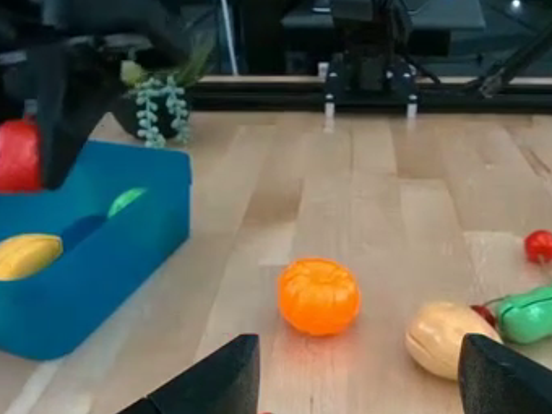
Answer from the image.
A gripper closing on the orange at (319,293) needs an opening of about 5 cm.
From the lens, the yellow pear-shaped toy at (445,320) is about 29 cm away.
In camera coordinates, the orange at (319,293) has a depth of 32 cm.
